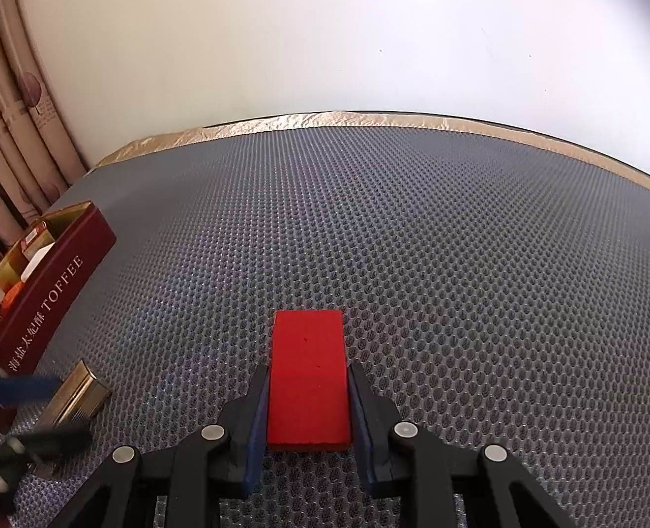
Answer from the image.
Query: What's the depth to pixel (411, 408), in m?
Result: Pixel (411, 408) has a depth from the camera of 0.114m.
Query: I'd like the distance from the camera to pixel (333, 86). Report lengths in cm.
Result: Relative to the camera, pixel (333, 86) sits at a depth of 40.9cm.
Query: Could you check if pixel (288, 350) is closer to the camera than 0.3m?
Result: Yes.
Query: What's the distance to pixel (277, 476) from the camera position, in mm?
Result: From the lens, pixel (277, 476) is about 103mm away.
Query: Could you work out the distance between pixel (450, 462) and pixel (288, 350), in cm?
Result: The 3D distance between pixel (450, 462) and pixel (288, 350) comes to 7.5cm.
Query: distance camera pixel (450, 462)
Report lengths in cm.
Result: Pixel (450, 462) sits 6.3cm from the camera.
